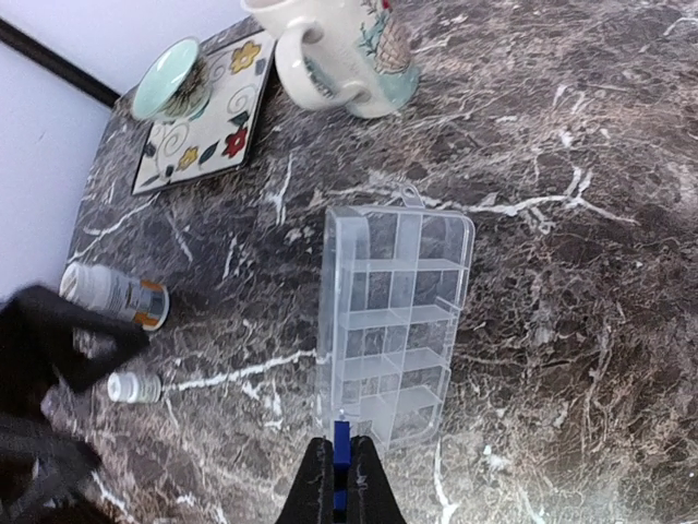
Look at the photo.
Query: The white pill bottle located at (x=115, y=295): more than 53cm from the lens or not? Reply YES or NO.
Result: NO
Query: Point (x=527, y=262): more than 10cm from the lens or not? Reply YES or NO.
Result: YES
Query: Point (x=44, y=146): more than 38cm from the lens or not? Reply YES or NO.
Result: YES
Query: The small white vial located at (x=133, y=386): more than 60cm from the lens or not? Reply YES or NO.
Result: NO
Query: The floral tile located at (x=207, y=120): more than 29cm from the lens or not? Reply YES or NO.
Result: YES
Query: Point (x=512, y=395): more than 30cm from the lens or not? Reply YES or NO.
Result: NO
